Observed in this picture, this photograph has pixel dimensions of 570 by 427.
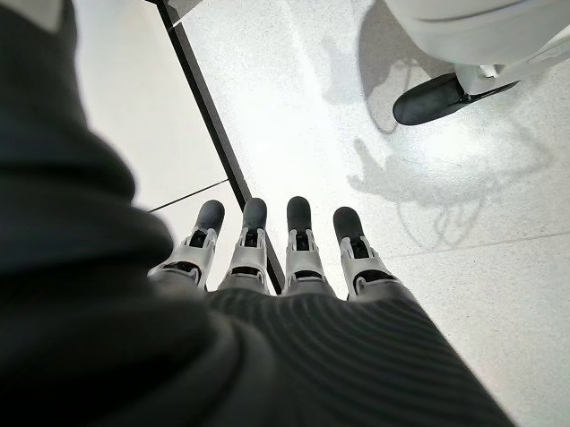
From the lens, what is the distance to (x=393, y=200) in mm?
610

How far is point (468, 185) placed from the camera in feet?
1.84

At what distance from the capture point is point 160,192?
19.90 inches

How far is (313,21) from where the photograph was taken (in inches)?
22.61

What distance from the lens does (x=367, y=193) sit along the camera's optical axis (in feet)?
2.04

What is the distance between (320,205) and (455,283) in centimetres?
30.6

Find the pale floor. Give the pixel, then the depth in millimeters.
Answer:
(339, 97), 591 millimeters

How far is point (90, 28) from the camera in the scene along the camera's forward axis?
0.47 metres

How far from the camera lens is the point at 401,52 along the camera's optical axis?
537mm

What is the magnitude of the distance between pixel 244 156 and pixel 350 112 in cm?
26.5

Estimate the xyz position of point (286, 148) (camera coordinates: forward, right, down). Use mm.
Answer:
(653, 3, -155)

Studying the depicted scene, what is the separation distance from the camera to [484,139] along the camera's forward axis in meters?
0.54

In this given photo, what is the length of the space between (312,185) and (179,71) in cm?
40.8

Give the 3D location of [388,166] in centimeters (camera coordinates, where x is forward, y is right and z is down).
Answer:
(59.5, 21.2, -9.9)

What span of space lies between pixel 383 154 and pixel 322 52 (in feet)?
0.81
